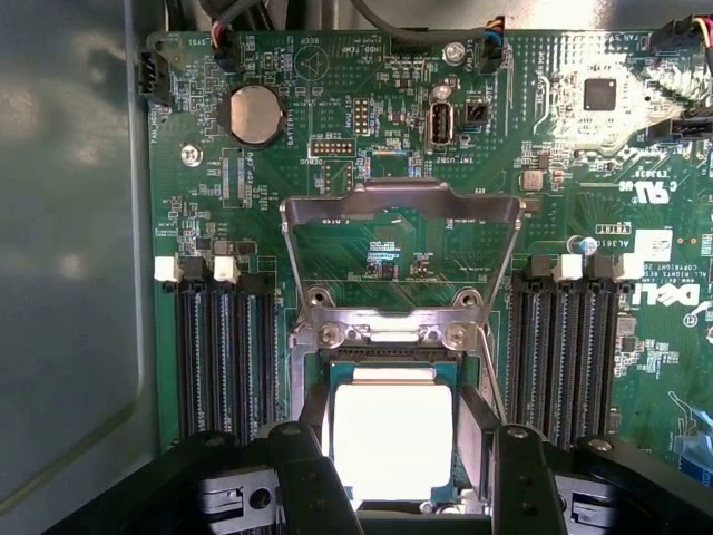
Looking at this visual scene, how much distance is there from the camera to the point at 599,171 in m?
0.155

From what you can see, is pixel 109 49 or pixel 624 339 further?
pixel 624 339

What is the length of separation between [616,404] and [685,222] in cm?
7.1

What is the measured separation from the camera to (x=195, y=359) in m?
0.164

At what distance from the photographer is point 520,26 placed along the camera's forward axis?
16.3 centimetres

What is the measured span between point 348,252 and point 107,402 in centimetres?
9.5

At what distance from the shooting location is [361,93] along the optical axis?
0.155m

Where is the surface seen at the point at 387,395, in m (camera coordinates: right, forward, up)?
(0.011, 0.150, -0.042)

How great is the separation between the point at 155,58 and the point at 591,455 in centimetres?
17.4

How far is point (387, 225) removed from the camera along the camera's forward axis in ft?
0.525

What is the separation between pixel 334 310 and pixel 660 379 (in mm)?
125

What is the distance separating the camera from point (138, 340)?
6.31 inches

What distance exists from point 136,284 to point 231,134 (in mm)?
64

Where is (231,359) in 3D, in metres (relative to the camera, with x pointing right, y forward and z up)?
(-0.047, 0.165, -0.033)

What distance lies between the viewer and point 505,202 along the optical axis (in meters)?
0.108

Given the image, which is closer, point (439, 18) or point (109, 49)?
point (109, 49)

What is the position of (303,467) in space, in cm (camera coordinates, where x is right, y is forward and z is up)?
(-1.1, 8.8, -3.9)

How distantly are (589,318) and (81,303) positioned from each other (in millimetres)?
168

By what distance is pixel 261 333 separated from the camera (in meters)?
0.163

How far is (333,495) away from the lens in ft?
0.257
